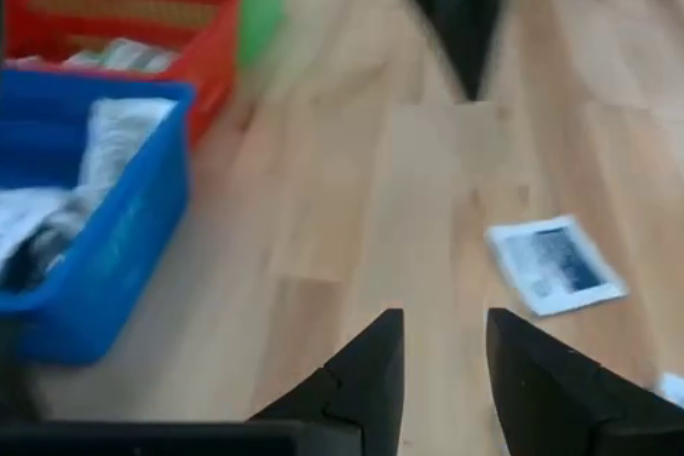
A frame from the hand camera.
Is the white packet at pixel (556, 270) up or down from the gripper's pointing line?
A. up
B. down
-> B. down
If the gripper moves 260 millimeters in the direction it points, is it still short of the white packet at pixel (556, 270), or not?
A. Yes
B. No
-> B. No
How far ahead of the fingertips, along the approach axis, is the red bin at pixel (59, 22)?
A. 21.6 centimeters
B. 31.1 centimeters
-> A. 21.6 centimeters
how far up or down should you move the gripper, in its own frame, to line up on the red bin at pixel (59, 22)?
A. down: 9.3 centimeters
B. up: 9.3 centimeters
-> B. up: 9.3 centimeters
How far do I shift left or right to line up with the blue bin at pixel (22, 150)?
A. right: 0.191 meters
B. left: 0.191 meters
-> B. left: 0.191 meters
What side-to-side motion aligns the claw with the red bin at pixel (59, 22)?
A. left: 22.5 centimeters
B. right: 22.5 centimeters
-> A. left: 22.5 centimeters
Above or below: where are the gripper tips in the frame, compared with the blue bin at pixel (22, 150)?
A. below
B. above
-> A. below
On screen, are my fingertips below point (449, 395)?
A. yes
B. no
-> B. no
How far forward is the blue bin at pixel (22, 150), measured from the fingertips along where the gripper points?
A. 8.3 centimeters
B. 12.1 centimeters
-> B. 12.1 centimeters
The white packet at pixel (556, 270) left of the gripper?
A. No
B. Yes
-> A. No
